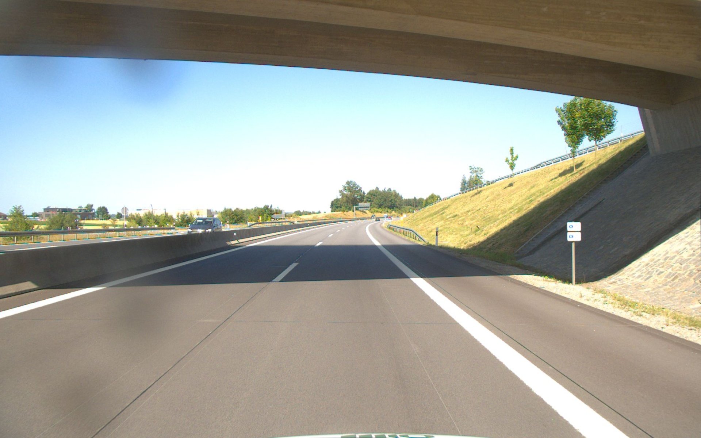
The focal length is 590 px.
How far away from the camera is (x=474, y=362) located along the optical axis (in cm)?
638

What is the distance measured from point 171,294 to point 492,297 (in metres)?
6.44

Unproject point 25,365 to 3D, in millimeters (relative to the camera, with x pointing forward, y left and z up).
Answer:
(6056, 3395, -1473)

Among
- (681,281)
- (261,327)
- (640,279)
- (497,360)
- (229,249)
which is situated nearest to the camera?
(497,360)

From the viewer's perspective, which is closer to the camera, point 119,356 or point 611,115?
point 119,356

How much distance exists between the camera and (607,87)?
25.6 meters

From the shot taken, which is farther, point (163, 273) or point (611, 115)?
point (611, 115)

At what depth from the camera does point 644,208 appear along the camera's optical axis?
22.6 metres

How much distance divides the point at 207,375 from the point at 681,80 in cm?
2641

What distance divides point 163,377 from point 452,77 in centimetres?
2023

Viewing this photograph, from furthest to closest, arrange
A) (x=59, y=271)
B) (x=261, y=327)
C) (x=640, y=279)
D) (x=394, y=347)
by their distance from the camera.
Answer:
1. (x=640, y=279)
2. (x=59, y=271)
3. (x=261, y=327)
4. (x=394, y=347)

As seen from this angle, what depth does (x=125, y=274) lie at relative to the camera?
15776 millimetres

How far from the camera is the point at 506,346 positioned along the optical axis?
7181 mm

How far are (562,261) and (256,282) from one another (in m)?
14.1

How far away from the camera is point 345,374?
5.82 metres

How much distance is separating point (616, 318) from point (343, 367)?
17.8ft

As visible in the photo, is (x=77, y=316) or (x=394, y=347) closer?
(x=394, y=347)

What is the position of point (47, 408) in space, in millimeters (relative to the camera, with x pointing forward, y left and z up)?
(4732, 2478, -1478)

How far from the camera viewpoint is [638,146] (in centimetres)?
3324

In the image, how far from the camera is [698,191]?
800 inches

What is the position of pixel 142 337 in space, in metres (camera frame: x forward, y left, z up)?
(7.57, 2.74, -1.49)

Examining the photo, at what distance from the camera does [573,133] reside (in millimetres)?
57458

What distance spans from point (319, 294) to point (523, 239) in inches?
818
